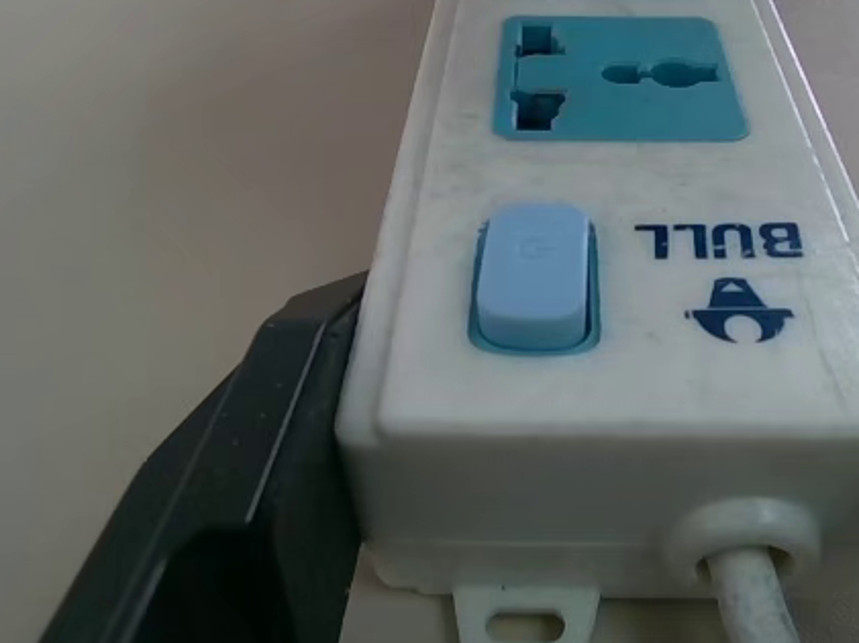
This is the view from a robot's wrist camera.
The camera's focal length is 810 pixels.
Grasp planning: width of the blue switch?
1.1 cm

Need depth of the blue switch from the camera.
7.8 cm

